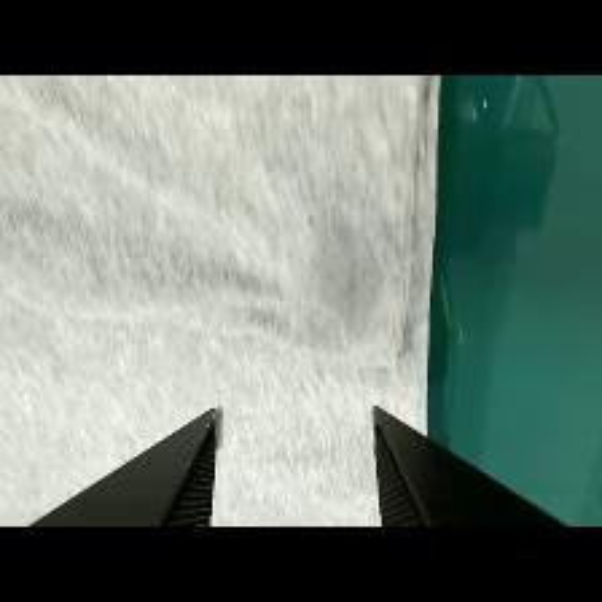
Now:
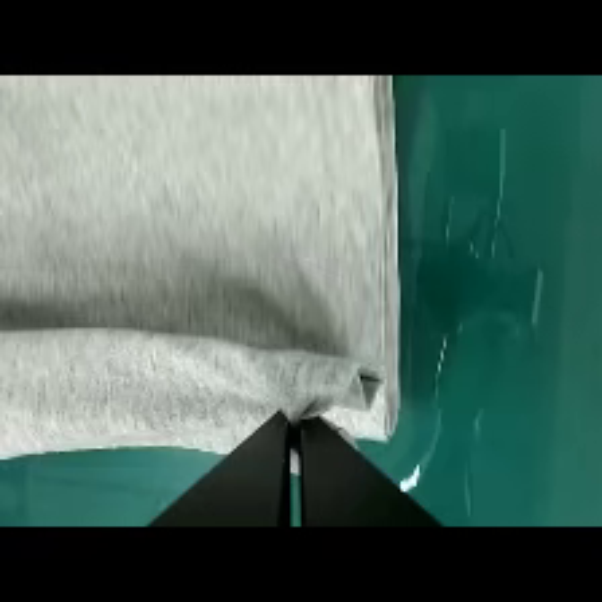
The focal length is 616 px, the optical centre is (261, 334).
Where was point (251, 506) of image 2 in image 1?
on the gripper
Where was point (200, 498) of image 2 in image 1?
on the gripper
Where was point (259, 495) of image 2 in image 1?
on the gripper
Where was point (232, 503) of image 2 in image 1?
on the gripper
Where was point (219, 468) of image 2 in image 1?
on the gripper
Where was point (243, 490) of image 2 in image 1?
on the gripper
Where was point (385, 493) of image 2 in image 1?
on the gripper
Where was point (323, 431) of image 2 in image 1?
on the gripper
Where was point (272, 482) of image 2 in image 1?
on the gripper
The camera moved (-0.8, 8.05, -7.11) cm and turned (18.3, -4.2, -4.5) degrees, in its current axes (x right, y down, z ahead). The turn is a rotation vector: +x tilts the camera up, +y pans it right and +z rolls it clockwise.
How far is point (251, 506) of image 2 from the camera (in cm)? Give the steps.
Match in image 1: it moves with the camera, so can't triangulate
Depth by eye ≈ 11.1 cm
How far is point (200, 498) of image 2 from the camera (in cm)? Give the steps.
Match in image 1: it moves with the camera, so can't triangulate
Depth by eye ≈ 11.3 cm
